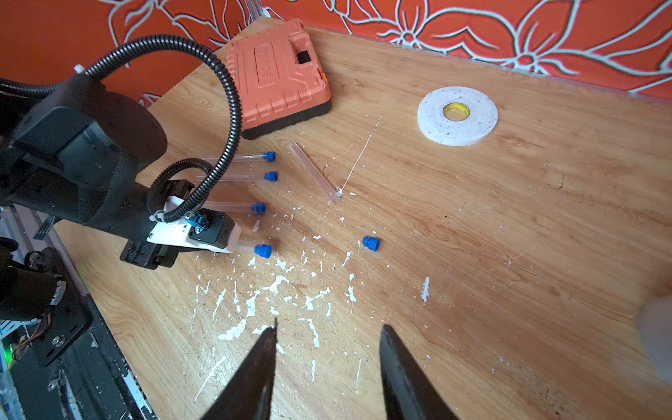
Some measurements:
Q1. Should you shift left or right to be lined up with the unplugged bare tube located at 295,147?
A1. Left

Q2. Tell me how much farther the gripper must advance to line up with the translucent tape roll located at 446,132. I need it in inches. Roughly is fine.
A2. Around 13 in

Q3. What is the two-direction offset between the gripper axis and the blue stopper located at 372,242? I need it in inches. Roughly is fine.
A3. Right 2 in, down 4 in

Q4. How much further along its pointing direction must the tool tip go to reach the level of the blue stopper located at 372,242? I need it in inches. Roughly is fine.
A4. Around 8 in

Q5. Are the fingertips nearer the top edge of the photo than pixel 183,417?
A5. Yes

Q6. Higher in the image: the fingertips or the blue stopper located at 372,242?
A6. The blue stopper located at 372,242

